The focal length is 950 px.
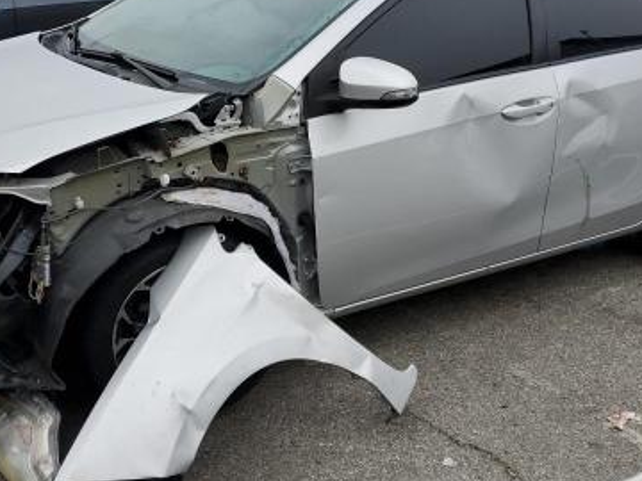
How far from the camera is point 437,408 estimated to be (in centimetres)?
350

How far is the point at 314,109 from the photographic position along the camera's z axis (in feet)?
10.7

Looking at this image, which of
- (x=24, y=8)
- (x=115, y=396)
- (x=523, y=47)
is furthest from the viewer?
(x=24, y=8)

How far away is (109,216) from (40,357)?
480 mm

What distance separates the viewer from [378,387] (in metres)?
3.20

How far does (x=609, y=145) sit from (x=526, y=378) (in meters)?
1.12

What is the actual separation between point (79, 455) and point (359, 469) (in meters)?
0.94

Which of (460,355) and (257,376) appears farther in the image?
(460,355)

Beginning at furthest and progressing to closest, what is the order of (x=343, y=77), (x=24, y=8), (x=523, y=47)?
(x=24, y=8) → (x=523, y=47) → (x=343, y=77)

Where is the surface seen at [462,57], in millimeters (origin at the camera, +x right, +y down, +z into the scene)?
(545, -705, 3680)

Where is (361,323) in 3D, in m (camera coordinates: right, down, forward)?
(0.17, 0.35, 4.07)

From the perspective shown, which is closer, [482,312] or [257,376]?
[257,376]

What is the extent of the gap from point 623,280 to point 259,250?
2.23 metres

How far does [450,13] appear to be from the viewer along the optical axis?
368 cm

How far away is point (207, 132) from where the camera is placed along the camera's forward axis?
3128mm

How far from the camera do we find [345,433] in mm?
3304

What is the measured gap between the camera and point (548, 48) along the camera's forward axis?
3916 mm

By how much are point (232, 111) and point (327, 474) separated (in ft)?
4.04

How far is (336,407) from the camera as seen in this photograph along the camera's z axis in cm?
346

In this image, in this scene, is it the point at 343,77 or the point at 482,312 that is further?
the point at 482,312

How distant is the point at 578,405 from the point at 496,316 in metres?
0.74

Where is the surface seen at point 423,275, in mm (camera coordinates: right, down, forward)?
(396, 134, 3739)

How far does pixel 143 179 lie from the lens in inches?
118
